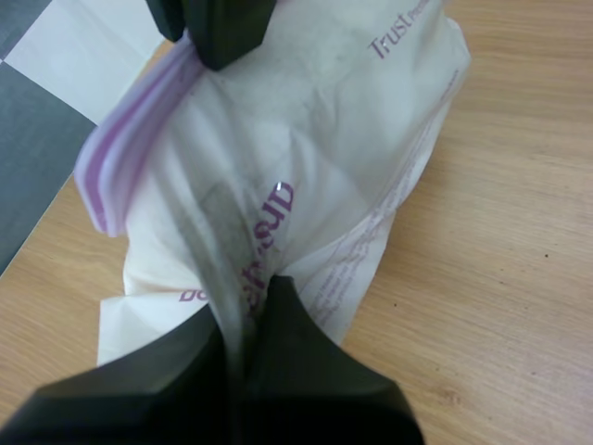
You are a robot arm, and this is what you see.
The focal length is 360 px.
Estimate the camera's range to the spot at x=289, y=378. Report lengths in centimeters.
It's 6.6 centimeters away.
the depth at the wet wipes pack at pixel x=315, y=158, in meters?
Roughly 0.131 meters from the viewpoint.
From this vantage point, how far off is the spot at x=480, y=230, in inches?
6.7 inches.
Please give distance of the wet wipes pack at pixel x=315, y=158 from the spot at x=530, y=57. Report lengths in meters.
Somewhere around 0.155 meters.
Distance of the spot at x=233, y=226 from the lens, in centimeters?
Approximately 11.8 centimeters.
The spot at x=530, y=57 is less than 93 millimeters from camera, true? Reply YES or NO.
NO
